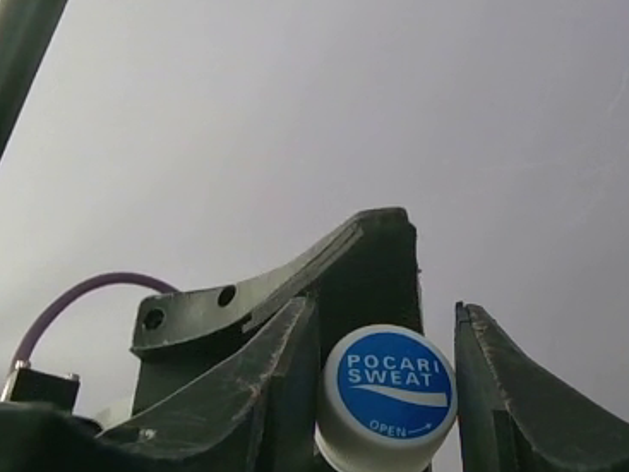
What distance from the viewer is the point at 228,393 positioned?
0.296 ft

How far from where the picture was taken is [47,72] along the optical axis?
882 mm

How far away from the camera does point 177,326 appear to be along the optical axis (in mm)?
239

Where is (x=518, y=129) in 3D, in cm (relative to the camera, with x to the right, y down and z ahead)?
(23.7, -12.4, 75.8)

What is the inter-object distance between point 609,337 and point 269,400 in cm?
76.3

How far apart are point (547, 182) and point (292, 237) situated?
12.33 inches

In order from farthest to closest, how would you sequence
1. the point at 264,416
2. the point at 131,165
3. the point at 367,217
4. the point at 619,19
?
1. the point at 131,165
2. the point at 619,19
3. the point at 367,217
4. the point at 264,416

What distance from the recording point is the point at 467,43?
2.496 ft

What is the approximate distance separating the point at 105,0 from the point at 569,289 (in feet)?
2.169

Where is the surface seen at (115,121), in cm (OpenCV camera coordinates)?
(-24.3, -14.2, 86.8)

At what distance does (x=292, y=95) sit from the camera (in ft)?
2.672

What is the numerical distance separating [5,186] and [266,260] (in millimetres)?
352

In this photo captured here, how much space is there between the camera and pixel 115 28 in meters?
0.855

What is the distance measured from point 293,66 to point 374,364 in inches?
28.35

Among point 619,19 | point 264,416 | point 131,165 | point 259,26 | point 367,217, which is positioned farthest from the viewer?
point 131,165

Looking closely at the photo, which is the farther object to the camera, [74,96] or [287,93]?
[74,96]

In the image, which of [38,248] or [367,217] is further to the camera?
[38,248]

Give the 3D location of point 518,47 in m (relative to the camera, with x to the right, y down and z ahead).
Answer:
(0.234, -0.217, 0.748)

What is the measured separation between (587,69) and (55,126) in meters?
0.652

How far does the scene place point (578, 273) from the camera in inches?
29.89

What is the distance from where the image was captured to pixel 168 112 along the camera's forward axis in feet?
2.793

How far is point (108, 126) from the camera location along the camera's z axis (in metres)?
0.871
